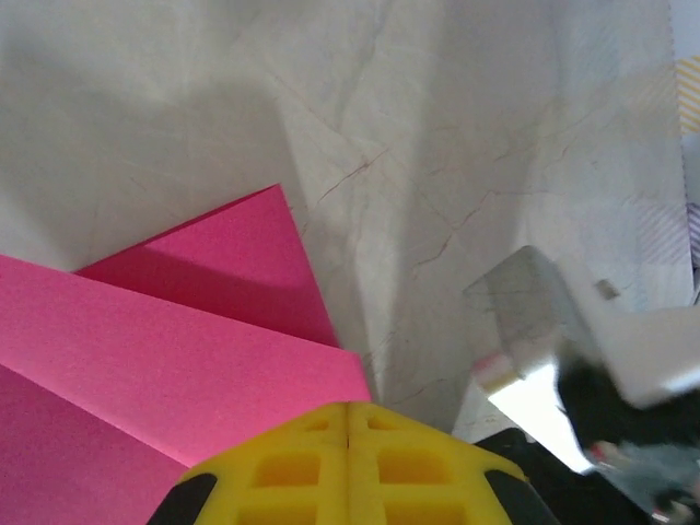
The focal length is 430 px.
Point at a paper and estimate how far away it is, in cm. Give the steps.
Pixel: (193, 382)
Edges: (151, 445), (190, 308)
Size in pixels = sqrt((190 - 151)^2 + (445 - 308)^2) = 142 px
Actual size ≈ 3.3 cm
Distance = focal length * actual size / size in pixels = 430 * 3.3 / 142 = 10.0 cm
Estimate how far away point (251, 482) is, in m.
0.06
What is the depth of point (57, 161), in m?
0.09
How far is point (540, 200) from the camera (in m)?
0.24
